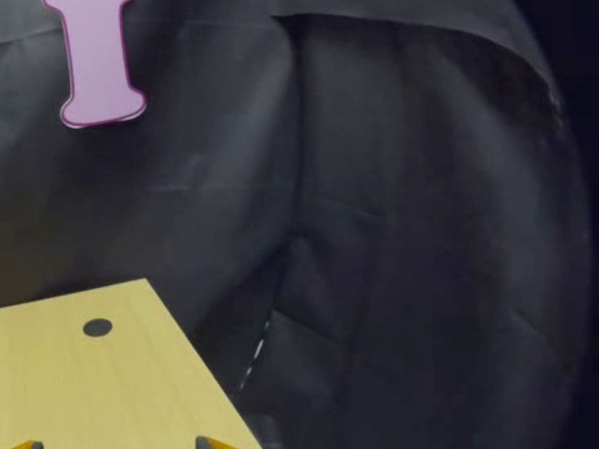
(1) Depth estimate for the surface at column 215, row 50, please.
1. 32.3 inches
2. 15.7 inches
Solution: 1
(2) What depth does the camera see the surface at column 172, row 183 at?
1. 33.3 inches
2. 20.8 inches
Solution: 1
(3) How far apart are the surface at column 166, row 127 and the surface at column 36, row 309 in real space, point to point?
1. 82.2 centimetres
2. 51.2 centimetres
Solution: 2
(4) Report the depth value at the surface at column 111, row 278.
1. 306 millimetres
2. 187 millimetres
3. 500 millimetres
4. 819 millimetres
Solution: 4
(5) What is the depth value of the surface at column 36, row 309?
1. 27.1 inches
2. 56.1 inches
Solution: 1
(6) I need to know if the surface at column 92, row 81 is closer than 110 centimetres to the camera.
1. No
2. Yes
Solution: 2
